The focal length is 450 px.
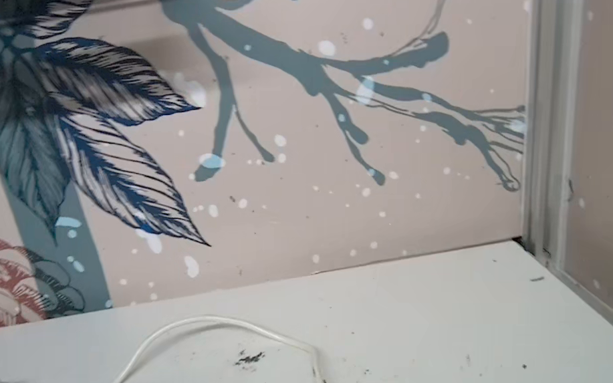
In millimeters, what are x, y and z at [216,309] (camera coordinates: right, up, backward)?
(-106, -131, -517)

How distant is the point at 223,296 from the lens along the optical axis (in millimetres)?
540

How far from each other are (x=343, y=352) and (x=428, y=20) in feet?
1.17

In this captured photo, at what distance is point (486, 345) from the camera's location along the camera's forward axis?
0.40 metres

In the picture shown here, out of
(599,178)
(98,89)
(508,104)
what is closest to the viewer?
(599,178)

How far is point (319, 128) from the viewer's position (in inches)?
21.83

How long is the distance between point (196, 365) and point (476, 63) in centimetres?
44.5

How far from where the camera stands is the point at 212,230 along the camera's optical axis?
57.7 cm

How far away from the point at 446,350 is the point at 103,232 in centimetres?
42.5

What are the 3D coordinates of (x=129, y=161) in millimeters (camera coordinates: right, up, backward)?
(-215, 32, -547)

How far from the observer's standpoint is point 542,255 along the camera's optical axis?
1.921 ft

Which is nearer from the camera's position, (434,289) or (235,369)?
(235,369)

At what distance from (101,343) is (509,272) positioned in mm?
460

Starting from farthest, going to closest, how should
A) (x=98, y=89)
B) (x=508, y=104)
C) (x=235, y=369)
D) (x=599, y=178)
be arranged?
(x=508, y=104) → (x=98, y=89) → (x=599, y=178) → (x=235, y=369)

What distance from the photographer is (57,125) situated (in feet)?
1.73

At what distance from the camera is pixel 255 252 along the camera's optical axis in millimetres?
587

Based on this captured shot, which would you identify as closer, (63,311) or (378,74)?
(378,74)

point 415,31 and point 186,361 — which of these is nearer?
point 186,361

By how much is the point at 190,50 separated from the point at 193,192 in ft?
0.51

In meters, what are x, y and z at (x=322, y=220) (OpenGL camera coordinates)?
(0.020, -0.038, -0.585)

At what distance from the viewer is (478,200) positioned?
59.1cm

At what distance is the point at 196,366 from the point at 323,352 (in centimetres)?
12.4

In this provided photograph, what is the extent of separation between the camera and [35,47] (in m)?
0.51
